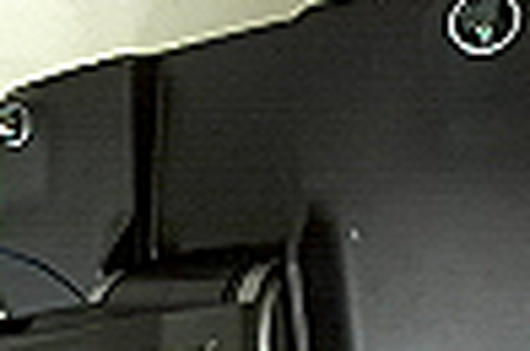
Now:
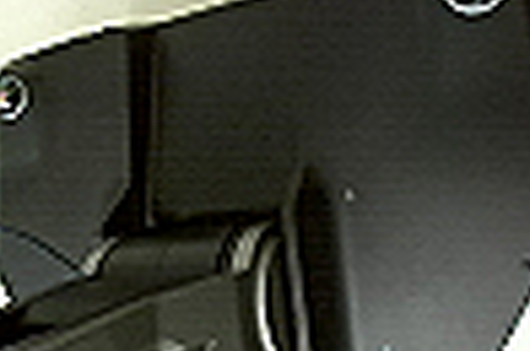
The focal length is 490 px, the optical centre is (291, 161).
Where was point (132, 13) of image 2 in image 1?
[138, 38]
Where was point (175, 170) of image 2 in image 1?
[179, 201]
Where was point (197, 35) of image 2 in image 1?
[203, 64]
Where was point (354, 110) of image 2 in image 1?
[360, 149]
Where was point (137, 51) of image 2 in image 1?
[143, 79]
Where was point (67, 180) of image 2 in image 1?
[71, 210]
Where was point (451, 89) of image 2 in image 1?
[459, 130]
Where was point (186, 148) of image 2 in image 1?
[191, 179]
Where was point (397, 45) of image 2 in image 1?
[404, 84]
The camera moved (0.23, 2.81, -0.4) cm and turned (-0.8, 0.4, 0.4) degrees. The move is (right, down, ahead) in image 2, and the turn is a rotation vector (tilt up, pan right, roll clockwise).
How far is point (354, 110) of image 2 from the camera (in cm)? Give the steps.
In image 1: (360, 149)
Lens distortion: small
Corrected for the turn = (360, 149) rotated by (0.8, -0.4, -0.4) degrees = (356, 142)
Disparity in y = 142 - 110 = 32 px
Pixels from centre = 142 - 161 = -19 px
Depth = (focal length × move down - pixels from centre × move ahead) / disparity = (490 × 2.81 - (-19) × (-0.4)) / 32 = (1376.9 - 7.6) / 32 = 1369.3 / 32 = 42.8 cm
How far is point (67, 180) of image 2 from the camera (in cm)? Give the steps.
In image 1: (71, 210)
Lens distortion: small
Corrected for the turn = (71, 210) rotated by (0.8, -0.4, -0.4) degrees = (67, 205)
Disparity in y = 205 - 180 = 25 px
Pixels from centre = 205 - 161 = 44 px
Depth = (focal length × move down - pixels from centre × move ahead) / disparity = (490 × 2.81 - 44 × (-0.4)) / 25 = (1376.9 - (-17.6)) / 25 = 1394.5 / 25 = 55.8 cm
